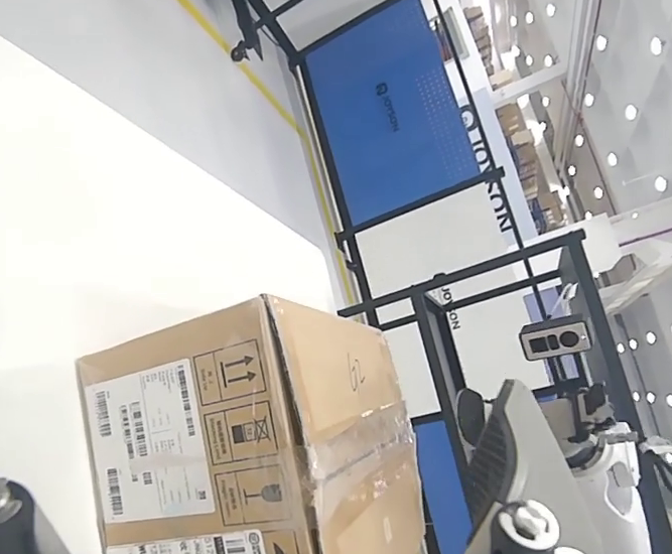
larger camera distance the surface at (644, 49) or the surface at (189, 331): The surface at (644, 49)
camera-to-surface at (332, 106) distance: 386 cm
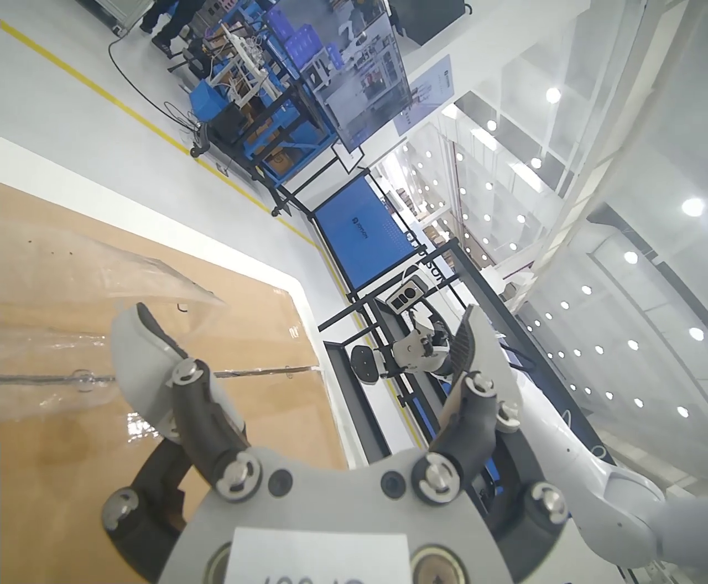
larger camera distance the surface at (314, 156) or the surface at (511, 123): The surface at (511, 123)
camera-to-surface at (375, 255) distance: 342 cm
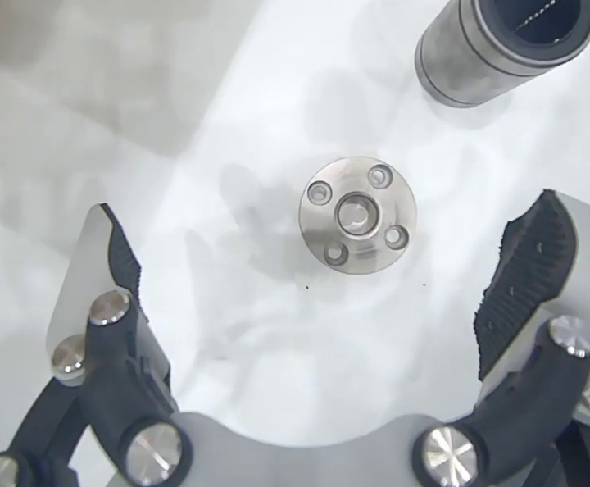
camera-to-surface at (406, 231) distance: 18 cm
